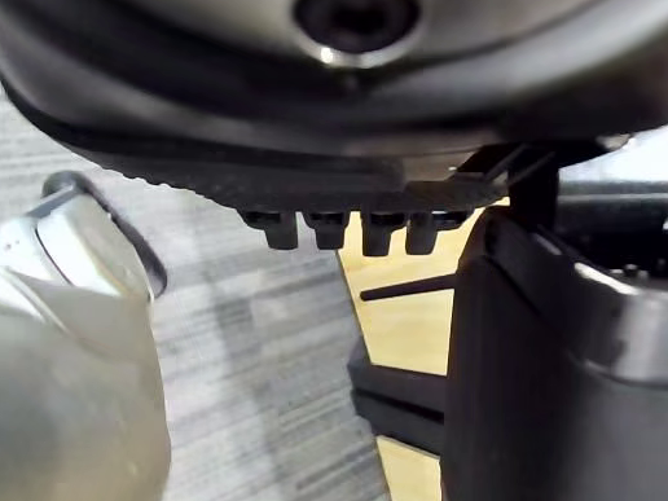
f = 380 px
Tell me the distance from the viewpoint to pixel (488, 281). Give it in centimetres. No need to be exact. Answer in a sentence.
I'd estimate 6 cm.
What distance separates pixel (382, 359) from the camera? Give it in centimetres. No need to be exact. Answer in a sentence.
I'd say 68 cm.
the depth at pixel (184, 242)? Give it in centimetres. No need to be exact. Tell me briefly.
Approximately 62 cm.
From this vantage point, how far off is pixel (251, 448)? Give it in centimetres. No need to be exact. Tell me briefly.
About 64 cm.
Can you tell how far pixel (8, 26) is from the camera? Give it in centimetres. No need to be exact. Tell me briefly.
Approximately 4 cm.
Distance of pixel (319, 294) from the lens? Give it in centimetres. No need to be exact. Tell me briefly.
70 cm from the camera.
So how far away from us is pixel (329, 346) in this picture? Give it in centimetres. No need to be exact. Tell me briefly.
Somewhere near 70 cm.
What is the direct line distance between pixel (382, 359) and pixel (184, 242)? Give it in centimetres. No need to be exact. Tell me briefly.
Roughly 39 cm.
